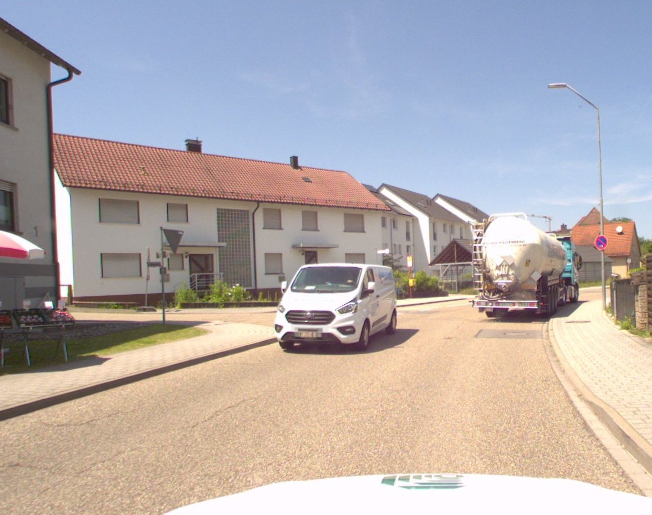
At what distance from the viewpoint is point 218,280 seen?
101 ft

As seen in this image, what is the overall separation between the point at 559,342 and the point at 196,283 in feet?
71.4

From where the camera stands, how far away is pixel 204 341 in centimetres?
1226

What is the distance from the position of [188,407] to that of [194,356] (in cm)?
349

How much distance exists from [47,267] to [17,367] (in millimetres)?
7849

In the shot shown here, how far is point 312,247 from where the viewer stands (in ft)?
108

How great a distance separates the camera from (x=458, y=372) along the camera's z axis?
8069 mm

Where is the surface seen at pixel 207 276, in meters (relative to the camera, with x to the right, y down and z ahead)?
(-6.44, 1.14, 30.69)

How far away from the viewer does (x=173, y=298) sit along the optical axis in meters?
28.3

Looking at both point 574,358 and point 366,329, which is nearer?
point 574,358

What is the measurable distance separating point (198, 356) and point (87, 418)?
3805mm

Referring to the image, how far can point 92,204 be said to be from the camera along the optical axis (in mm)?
27823

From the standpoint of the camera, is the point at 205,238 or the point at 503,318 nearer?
the point at 503,318

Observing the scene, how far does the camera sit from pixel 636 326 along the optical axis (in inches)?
451

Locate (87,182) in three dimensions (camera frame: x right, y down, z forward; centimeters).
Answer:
(-1119, -352, 2738)

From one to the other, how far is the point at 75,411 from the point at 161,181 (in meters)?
24.8

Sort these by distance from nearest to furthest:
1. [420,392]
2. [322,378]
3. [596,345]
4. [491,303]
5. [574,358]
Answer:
[420,392] < [322,378] < [574,358] < [596,345] < [491,303]

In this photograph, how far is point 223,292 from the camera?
2819 centimetres

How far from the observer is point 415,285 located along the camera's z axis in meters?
35.2

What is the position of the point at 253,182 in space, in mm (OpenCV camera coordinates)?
(-4228, -4644, 33669)

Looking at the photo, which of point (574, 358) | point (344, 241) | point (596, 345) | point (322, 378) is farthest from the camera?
point (344, 241)

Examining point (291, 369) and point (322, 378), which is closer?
point (322, 378)

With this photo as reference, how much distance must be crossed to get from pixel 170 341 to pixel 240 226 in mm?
19866
